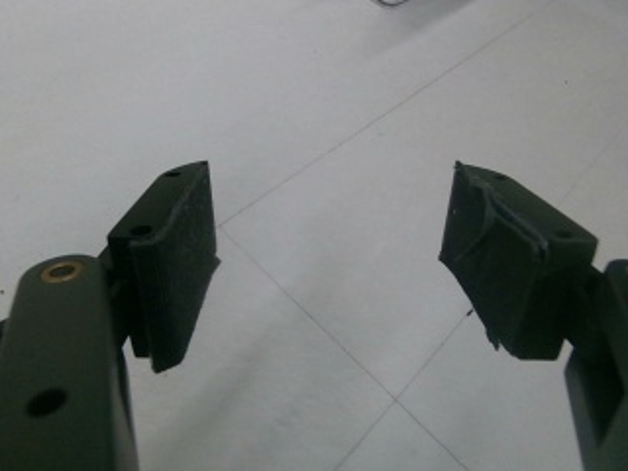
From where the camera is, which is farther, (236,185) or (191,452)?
(236,185)

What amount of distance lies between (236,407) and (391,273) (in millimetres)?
75

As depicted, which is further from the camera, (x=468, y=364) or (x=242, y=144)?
(x=242, y=144)

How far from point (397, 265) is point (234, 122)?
0.104m

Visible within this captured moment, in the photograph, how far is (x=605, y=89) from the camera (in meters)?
0.256

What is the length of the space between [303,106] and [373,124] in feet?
0.121

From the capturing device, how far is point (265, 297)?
15.6 cm

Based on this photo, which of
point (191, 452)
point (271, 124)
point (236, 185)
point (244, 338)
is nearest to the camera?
point (191, 452)

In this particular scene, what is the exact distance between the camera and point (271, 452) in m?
0.127

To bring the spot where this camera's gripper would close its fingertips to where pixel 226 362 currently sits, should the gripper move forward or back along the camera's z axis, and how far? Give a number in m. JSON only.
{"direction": "forward", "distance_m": 0.033}

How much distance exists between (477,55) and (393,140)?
3.98 inches

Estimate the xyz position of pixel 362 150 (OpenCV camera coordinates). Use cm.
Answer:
(2.3, -4.1, 20.4)

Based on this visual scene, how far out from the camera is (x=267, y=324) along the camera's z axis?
0.492ft

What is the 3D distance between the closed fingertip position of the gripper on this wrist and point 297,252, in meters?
0.062

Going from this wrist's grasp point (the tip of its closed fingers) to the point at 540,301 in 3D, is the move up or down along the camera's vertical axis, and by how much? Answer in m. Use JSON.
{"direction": "down", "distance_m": 0.017}

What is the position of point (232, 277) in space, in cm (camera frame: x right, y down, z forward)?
(-3.1, 1.6, 15.9)

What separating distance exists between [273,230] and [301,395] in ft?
0.215

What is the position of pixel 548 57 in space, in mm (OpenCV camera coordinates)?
(147, -111, 269)

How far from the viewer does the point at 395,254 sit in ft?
0.565

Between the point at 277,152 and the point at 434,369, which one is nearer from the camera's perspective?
the point at 434,369

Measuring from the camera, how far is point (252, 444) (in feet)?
0.418

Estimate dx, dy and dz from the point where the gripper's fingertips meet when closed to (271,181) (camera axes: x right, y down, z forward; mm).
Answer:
(-20, -19, 80)

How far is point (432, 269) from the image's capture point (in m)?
0.170

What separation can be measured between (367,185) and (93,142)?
0.125 metres

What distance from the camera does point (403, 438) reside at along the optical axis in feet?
0.437

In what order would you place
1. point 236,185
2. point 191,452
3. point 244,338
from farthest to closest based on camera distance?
point 236,185
point 244,338
point 191,452

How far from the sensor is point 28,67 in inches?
8.29
